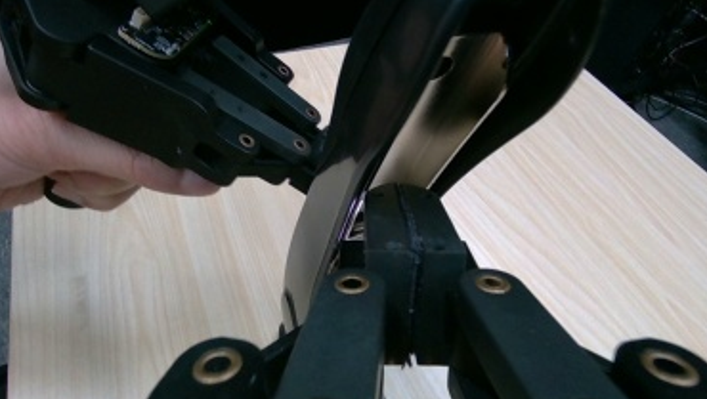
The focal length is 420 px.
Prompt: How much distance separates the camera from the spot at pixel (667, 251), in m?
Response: 0.35

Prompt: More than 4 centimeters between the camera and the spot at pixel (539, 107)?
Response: Yes.

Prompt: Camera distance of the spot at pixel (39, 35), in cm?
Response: 11

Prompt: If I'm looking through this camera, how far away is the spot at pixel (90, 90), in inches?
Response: 5

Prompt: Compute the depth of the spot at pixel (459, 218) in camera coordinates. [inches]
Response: 14

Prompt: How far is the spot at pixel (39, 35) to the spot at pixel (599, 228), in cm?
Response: 39

